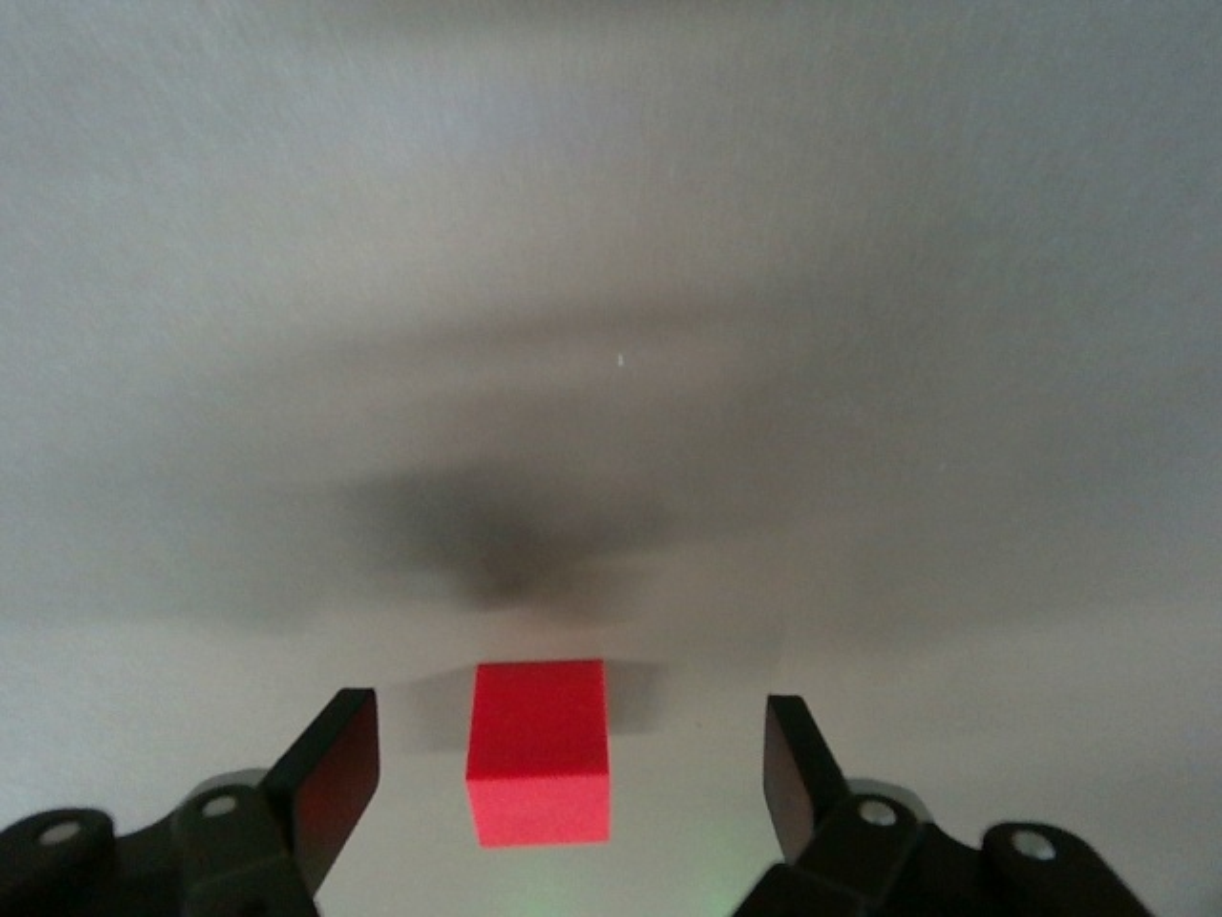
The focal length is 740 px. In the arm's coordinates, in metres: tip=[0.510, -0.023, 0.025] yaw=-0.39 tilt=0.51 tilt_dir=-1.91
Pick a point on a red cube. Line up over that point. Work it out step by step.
Red cube: at (539, 751)
Spot straight below the gripper: (572, 633)
Offset right in the image ≈ -0.009 m
Offset up in the image ≈ -0.017 m
Image right, in the arm's axes = (cos(yaw), sin(yaw)) = (cos(-0.39), sin(-0.39)) = (0.925, -0.380)
Image up, in the arm's axes = (-sin(yaw), cos(yaw)) = (0.380, 0.925)
Move = offset right × image right + offset up × image up = -0.009 × (0.925, -0.380) + (-0.017) × (0.380, 0.925) = (-0.015, -0.012) m
Goal = tip + move = (0.510, -0.023) + (-0.015, -0.012) = (0.495, -0.035) m
Length of the move = √((-0.015)² + (-0.012)²) = 0.019 m
Lined up already (within 0.02 m)? 0.019 < 0.02, so yes
